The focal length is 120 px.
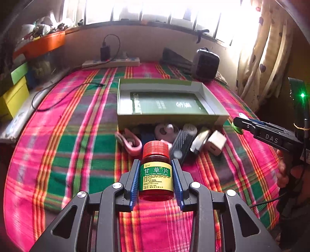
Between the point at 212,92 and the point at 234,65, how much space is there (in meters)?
0.487

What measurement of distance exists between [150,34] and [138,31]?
59 mm

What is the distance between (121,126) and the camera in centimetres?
19.9

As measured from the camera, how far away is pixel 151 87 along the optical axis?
0.307 m

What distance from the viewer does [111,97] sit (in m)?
0.270

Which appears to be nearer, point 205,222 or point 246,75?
point 205,222

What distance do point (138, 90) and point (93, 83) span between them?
0.149 m

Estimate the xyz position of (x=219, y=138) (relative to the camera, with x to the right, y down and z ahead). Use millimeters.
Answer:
(123, 13, 202)

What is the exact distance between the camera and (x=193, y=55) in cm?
53.0

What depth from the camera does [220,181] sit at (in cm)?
16.3

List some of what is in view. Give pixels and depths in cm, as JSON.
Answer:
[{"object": "box", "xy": [165, 102], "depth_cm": 28.0}, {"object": "red medicine bottle", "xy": [156, 174], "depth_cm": 9.2}]

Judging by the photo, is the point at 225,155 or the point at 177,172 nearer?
the point at 177,172

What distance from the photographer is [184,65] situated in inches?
20.50

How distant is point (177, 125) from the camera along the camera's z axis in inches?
8.71

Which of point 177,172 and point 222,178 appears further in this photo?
point 222,178

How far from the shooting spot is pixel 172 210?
0.129 meters

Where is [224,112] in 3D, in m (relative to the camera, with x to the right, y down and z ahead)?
(0.169, -0.046, 0.252)

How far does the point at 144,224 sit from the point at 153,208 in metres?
0.025
